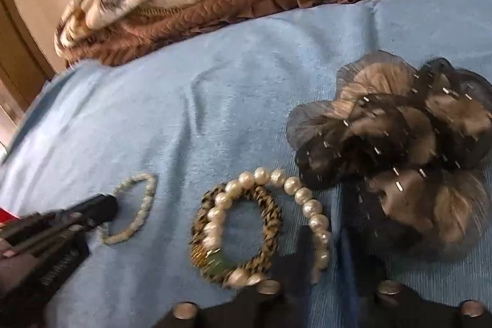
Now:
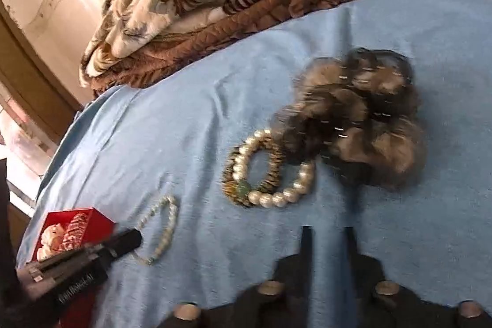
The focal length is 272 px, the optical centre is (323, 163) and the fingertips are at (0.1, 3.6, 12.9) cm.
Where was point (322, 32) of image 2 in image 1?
[339, 35]
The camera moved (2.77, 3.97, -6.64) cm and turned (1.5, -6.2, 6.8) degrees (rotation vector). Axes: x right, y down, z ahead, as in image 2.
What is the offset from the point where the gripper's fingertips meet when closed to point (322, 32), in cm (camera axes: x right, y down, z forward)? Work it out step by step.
Match in image 1: (339, 35)
Lens distortion: large, but it mostly cancels out here
With the camera's turn undone = (339, 35) rotated by (-1.5, 6.2, -6.8) degrees = (353, 40)
Disparity in x = 353 - 322 = 31 px
Pixels from centre = 353 - 323 = 30 px
Depth = (focal length * move right - pixels from centre * move ahead) / disparity = (272 * 2.77 - 30 * (-6.64)) / 31 = (753.44 - (-199.2)) / 31 = 952.64 / 31 = 30.7 cm
Right of the camera: about -0.2 cm
Down from the camera: about -16.1 cm
From the fingertips = (right, down, depth) - fingertips = (-0.2, -16.1, 30.7) - (0.1, 3.6, 12.9) = (-0.3, -19.7, 17.8) cm
Is that point where the fingertips would close? no
